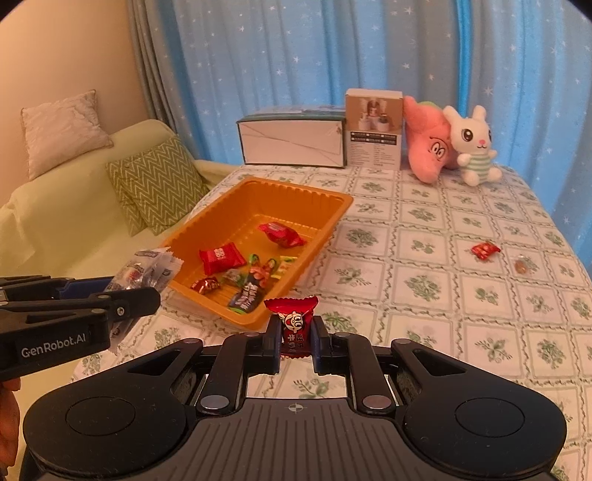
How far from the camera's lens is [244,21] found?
78.2 centimetres

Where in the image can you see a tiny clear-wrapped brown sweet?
[522, 266]

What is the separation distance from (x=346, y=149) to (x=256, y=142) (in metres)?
0.226

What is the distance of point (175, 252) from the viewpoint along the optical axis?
0.388 m

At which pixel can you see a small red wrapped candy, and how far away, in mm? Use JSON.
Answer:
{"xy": [485, 250], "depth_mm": 364}

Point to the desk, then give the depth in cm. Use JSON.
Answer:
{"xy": [463, 296], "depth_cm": 32.4}

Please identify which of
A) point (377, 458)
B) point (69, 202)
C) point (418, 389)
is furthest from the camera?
point (69, 202)

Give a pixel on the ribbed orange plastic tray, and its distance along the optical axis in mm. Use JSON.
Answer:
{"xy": [207, 229], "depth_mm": 434}

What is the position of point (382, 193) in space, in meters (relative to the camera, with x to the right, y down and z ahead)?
(0.178, -0.128, 0.535)

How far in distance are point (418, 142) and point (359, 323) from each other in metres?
0.465

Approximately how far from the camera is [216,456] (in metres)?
0.040

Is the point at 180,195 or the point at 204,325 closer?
the point at 204,325

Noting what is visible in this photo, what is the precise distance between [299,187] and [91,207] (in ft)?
3.590

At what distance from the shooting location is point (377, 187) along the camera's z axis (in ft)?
1.821

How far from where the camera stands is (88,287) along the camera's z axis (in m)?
0.157

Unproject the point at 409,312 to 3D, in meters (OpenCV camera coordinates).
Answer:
(0.143, 0.071, 0.320)

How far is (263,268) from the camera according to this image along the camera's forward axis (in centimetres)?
37.7

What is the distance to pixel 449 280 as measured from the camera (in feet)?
1.141

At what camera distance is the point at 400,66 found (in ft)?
2.156

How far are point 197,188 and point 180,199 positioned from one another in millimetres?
111

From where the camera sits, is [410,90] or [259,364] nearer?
[259,364]
